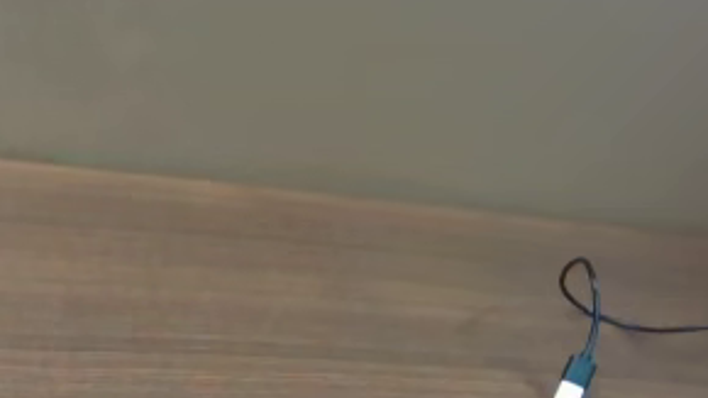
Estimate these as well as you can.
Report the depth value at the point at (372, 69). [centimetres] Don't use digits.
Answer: Sixty-four centimetres.
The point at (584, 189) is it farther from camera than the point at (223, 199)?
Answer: Yes.
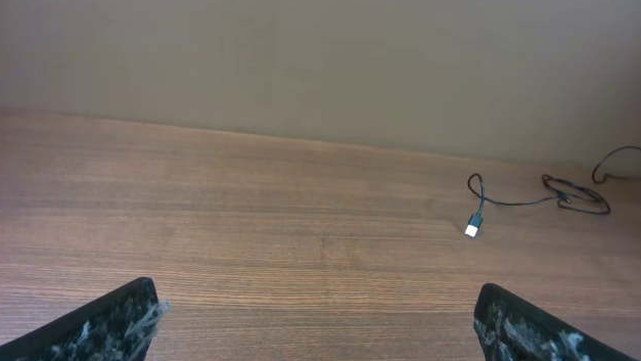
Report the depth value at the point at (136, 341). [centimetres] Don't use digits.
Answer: Eight centimetres.
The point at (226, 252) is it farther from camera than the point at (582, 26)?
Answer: No.
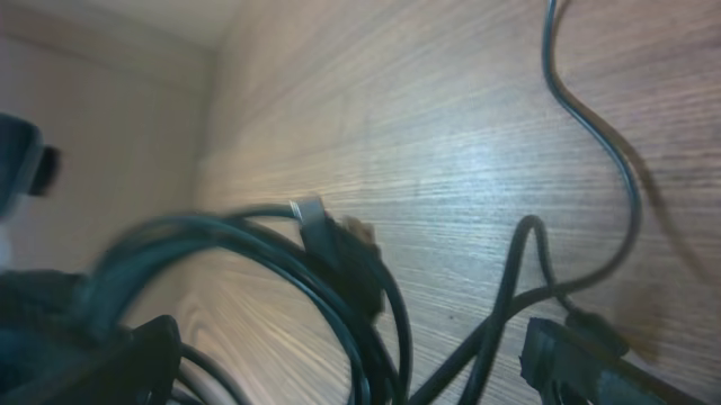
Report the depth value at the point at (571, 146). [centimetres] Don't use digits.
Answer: Seventeen centimetres.
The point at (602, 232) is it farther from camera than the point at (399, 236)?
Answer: No.
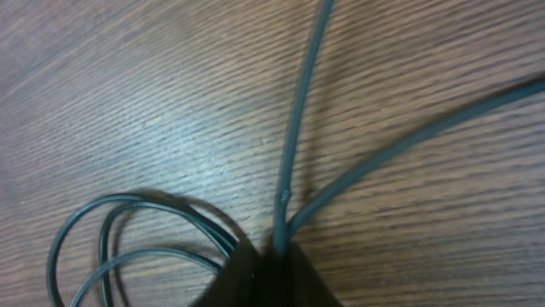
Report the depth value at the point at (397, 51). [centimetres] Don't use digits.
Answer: Nine centimetres.
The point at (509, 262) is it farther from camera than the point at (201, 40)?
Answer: No.
